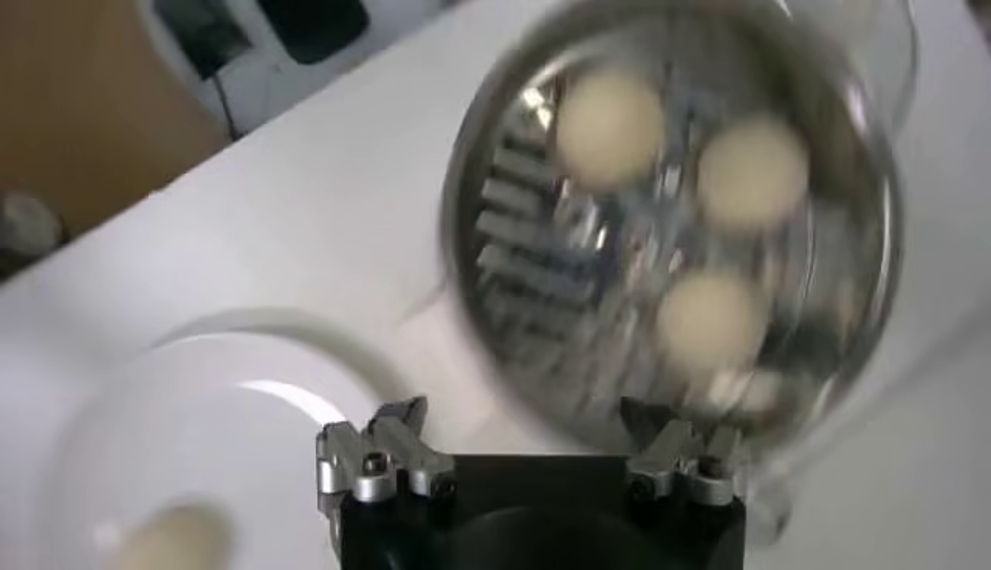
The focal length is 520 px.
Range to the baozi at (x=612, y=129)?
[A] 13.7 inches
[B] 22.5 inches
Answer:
[A] 13.7 inches
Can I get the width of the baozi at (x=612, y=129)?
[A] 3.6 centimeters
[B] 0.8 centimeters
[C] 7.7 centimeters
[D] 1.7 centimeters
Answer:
[C] 7.7 centimeters
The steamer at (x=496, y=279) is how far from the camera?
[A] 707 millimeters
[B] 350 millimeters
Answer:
[B] 350 millimeters
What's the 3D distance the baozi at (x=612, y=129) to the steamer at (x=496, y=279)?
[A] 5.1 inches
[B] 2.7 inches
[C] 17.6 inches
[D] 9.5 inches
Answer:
[A] 5.1 inches
